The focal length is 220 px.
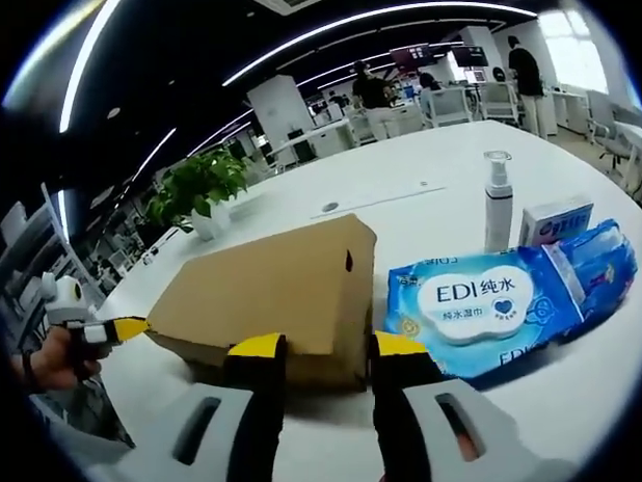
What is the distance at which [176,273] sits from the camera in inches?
23.25

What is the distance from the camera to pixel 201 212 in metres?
0.56

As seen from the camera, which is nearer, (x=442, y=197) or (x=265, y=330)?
(x=265, y=330)

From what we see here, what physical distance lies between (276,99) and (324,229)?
5.87 metres

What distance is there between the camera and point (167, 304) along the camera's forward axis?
0.21m

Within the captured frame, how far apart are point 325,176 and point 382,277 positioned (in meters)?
0.53

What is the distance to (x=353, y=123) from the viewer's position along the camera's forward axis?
2.66 m

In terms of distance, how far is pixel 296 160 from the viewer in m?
4.25

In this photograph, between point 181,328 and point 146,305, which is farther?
point 146,305

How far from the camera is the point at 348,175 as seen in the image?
635 millimetres

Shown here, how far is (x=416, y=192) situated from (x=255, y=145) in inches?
234.13

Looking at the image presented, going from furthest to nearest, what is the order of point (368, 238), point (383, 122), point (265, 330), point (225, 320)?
point (383, 122), point (368, 238), point (225, 320), point (265, 330)

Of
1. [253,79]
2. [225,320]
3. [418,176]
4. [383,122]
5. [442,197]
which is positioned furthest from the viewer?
[253,79]

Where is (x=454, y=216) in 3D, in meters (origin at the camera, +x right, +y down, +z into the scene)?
(0.203, -0.037, 0.289)

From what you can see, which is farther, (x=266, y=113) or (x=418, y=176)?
(x=266, y=113)

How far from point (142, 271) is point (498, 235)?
4.363ft

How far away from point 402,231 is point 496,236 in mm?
152

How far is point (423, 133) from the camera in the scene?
0.75 metres

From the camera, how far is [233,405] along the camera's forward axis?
5.1cm

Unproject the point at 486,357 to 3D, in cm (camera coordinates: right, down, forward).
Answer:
(11.6, 8.3, 10.5)

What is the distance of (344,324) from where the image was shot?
12.6 cm

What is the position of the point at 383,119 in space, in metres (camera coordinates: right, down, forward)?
(0.742, -1.445, 2.251)

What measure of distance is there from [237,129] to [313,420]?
21.068ft
